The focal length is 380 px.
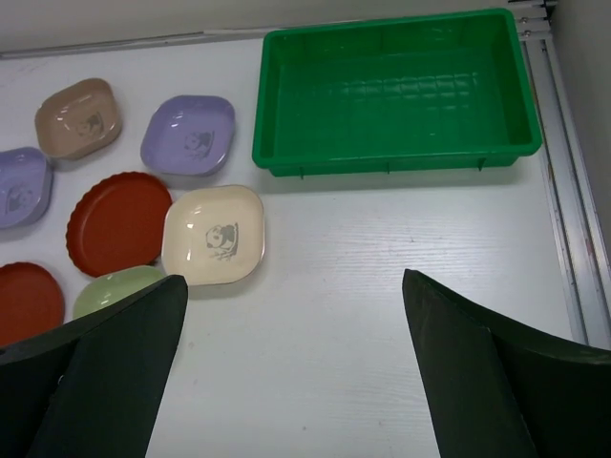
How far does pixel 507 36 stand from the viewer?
534mm

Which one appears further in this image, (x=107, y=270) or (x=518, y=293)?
(x=107, y=270)

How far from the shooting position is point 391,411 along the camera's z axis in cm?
43.5

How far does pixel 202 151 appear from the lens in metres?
0.602

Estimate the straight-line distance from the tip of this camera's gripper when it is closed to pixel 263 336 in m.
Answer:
0.360

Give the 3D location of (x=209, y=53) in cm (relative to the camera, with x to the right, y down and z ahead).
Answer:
(-17.7, -32.2, 67.8)

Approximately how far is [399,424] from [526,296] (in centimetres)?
21.8

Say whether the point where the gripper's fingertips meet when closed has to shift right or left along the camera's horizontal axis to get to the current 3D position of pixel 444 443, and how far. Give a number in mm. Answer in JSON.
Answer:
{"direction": "right", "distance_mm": 45}

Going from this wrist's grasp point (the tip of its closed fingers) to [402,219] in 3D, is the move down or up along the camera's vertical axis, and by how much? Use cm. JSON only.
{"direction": "up", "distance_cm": 3.5}

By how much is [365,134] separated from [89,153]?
45.8 centimetres

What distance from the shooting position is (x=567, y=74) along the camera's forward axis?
567mm

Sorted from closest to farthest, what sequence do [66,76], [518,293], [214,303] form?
[518,293], [214,303], [66,76]

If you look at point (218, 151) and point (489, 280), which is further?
point (218, 151)

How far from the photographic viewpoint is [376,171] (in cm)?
53.7

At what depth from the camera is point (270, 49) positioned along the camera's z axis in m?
0.587

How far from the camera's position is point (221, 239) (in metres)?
0.542

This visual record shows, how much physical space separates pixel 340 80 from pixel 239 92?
0.560 feet

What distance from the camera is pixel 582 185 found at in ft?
1.684

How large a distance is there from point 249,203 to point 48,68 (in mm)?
539

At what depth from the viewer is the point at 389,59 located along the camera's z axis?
0.610 meters

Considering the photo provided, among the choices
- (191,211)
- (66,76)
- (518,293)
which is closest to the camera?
(518,293)

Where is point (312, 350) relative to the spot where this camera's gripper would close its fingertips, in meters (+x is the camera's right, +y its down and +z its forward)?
(0.012, 0.130, 0.323)

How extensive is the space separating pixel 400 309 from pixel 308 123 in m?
0.312

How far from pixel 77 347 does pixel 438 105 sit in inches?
23.11

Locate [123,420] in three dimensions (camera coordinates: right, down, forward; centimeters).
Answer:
(-4.8, 4.9, 9.8)

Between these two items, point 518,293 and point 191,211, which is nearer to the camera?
point 518,293

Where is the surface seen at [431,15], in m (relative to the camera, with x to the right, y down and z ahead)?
(0.186, -0.324, 0.561)
